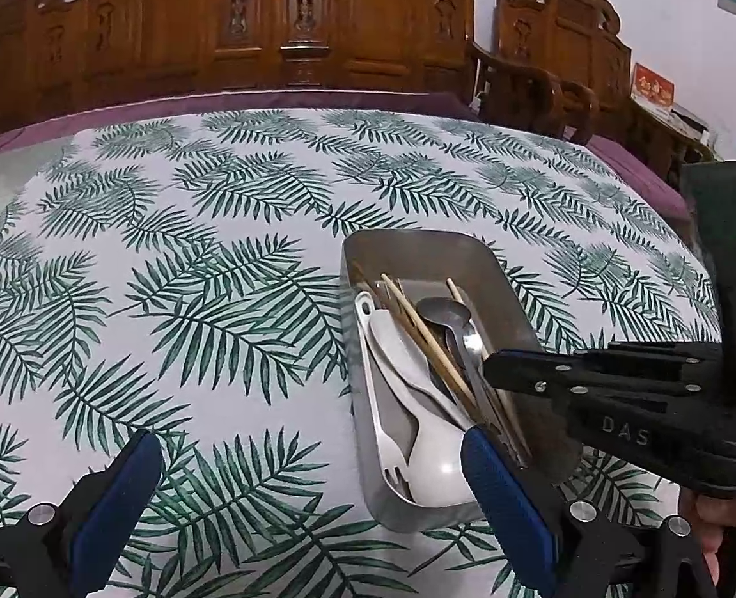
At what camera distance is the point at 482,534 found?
0.199 metres

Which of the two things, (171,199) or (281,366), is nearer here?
(281,366)

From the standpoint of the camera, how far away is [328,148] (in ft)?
1.772

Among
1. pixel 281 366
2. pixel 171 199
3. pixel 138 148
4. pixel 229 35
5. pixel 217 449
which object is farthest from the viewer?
pixel 229 35

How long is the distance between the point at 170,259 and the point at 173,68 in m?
1.139

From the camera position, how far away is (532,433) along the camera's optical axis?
237 millimetres

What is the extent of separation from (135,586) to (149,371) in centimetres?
15.1

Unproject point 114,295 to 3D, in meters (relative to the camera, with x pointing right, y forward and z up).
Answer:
(-0.218, 0.291, 0.006)

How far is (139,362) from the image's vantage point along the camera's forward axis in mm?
249

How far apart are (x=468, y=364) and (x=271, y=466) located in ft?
0.493

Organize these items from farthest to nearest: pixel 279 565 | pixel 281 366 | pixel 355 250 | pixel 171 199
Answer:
pixel 171 199, pixel 355 250, pixel 281 366, pixel 279 565

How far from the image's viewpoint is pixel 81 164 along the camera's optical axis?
0.470 meters

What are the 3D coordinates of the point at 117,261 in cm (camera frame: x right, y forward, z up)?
(-23.9, 32.2, 3.9)

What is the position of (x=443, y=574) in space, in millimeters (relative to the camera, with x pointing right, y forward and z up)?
(48, 180, -152)

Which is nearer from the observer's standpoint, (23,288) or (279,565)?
(279,565)

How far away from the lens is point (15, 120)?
3.123ft

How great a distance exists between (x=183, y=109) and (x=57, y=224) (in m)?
0.798

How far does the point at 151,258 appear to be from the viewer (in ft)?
1.081

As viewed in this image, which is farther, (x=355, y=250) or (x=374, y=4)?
(x=374, y=4)

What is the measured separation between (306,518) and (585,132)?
1064 millimetres

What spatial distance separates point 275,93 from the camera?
1.111 m

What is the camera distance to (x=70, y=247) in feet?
1.082

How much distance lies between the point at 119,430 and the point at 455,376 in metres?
0.229
